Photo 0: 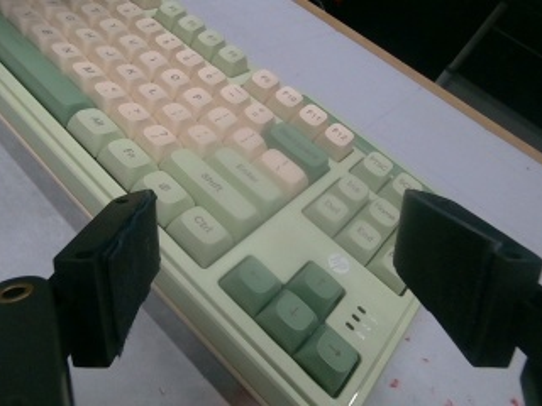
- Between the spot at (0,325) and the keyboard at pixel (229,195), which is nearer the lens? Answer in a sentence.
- That would be the spot at (0,325).
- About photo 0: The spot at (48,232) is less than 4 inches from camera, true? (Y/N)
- N
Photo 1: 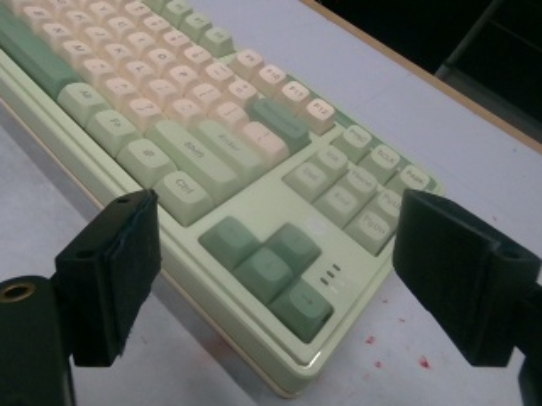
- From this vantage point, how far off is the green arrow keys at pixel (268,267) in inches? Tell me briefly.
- 5.5 inches.
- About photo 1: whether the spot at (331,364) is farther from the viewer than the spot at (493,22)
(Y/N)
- N
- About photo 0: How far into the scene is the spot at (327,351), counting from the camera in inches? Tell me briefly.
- Maybe 5.1 inches.
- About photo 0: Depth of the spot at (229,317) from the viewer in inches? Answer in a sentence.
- Its depth is about 5.2 inches.
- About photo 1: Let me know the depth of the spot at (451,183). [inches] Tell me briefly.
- About 11.5 inches.
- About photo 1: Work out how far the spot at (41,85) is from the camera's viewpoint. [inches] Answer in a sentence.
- The depth is 6.8 inches.
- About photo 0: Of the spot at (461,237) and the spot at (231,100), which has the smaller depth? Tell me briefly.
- The spot at (461,237), it seems.
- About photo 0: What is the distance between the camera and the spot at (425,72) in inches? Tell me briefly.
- About 62.4 inches from the camera.
